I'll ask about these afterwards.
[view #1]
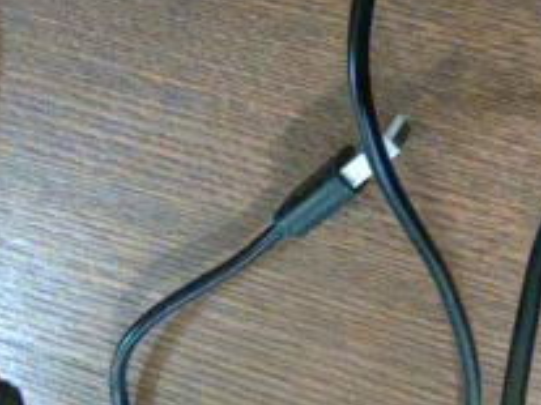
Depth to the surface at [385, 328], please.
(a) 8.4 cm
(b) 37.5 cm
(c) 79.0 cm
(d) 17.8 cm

d

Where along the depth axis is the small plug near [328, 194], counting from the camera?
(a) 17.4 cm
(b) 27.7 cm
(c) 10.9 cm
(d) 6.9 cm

a

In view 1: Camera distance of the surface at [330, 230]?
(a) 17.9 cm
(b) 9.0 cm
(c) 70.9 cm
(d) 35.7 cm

a

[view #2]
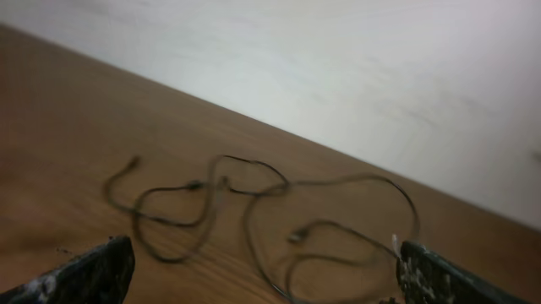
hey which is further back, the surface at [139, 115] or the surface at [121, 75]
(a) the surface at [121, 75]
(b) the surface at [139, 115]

a

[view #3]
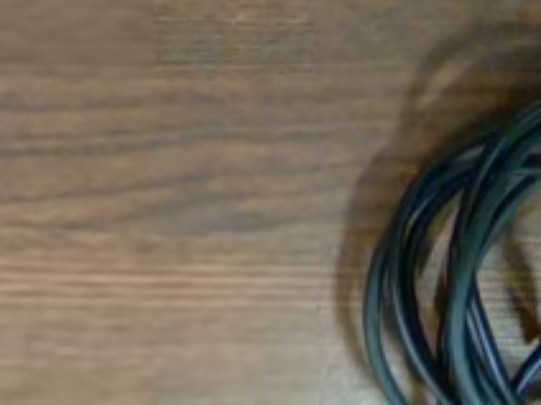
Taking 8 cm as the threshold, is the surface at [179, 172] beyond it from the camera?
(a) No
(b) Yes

b

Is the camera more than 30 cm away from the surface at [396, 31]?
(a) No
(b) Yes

a

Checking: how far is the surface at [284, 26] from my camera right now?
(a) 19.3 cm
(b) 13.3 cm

a

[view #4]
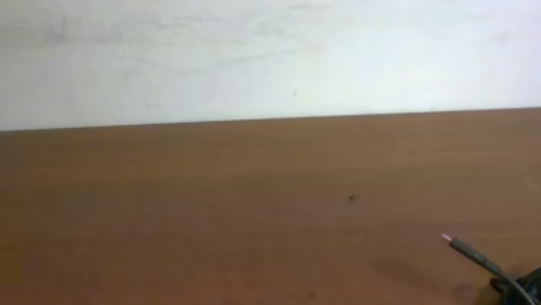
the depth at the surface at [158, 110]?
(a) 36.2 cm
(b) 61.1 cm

b

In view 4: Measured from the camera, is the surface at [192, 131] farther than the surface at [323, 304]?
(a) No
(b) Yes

b

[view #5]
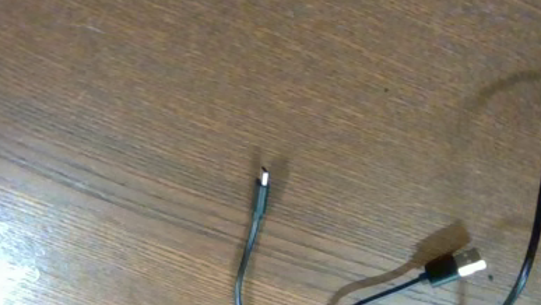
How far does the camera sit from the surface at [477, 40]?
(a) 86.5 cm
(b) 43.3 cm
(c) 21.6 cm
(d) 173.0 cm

c

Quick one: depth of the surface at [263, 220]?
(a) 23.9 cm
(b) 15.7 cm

a

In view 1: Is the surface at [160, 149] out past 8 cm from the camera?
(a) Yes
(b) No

a

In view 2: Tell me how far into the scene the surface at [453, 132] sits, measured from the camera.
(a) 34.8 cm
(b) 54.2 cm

b

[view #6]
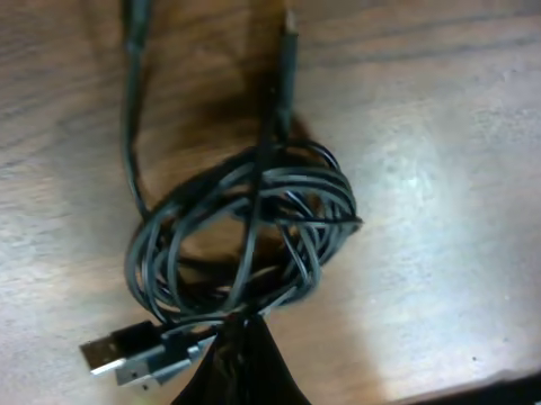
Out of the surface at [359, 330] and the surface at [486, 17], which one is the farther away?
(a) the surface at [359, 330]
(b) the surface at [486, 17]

a

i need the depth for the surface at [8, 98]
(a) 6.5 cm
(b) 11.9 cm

b

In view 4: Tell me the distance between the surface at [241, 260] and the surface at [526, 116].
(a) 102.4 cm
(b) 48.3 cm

b

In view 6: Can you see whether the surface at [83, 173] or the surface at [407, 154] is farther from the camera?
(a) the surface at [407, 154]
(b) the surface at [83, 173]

a

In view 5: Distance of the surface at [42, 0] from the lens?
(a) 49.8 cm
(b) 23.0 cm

b

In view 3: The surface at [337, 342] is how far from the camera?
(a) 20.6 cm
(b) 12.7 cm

a

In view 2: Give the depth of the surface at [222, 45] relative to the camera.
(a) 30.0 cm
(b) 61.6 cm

b

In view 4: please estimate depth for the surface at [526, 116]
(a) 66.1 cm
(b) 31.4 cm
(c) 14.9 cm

a

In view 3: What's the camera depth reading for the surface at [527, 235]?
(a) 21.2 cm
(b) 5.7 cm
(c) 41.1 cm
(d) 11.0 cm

a

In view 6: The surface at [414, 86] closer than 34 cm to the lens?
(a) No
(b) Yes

b

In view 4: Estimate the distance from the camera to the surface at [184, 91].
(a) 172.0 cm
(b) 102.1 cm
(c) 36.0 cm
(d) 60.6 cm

d

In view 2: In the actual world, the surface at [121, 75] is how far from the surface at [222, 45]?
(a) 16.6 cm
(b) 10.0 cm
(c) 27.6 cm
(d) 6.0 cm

c

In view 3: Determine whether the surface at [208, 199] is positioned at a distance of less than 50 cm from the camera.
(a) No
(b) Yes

b

